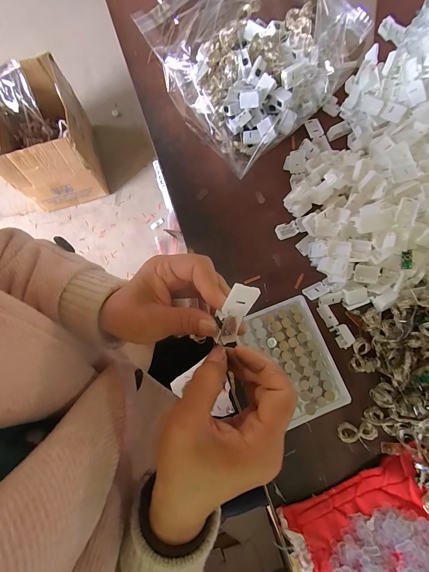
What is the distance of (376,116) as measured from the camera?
1.196 ft

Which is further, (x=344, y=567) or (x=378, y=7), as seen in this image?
(x=378, y=7)

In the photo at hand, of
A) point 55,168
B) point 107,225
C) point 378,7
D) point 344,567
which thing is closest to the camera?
point 344,567

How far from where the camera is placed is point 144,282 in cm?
22.3

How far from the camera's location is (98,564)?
0.563 feet

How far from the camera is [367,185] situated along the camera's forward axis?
0.318m

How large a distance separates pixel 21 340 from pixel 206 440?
159 millimetres

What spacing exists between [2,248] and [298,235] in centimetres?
34.2

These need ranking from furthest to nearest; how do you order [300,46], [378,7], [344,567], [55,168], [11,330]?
[55,168]
[378,7]
[300,46]
[344,567]
[11,330]

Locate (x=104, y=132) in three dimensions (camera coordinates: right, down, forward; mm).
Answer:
(-497, -696, 1227)

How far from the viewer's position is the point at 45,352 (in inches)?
8.66

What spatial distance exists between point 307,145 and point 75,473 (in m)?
0.430

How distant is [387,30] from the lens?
41.8 centimetres

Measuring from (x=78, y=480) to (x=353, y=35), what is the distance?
1.619ft

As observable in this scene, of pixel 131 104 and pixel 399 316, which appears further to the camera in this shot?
pixel 131 104

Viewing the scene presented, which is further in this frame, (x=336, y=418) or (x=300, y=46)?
(x=300, y=46)

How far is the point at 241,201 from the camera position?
37.0 cm

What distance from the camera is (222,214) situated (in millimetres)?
363

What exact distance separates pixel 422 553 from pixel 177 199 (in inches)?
18.91

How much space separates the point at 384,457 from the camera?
0.297m

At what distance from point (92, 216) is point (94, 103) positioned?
21.24 inches

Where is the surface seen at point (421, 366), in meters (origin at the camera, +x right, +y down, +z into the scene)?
(0.216, 0.084, 0.282)

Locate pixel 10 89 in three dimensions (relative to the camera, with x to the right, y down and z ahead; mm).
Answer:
(-696, -672, 924)
